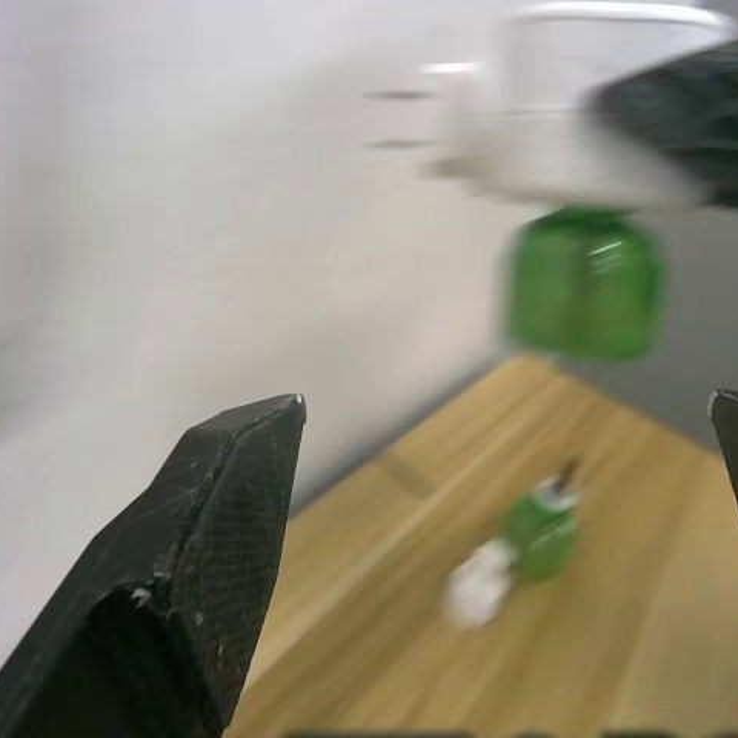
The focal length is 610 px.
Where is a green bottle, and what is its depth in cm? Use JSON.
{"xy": [583, 283], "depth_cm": 14.4}
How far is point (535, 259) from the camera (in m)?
0.148
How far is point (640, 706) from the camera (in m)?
0.292
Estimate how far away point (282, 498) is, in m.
0.086
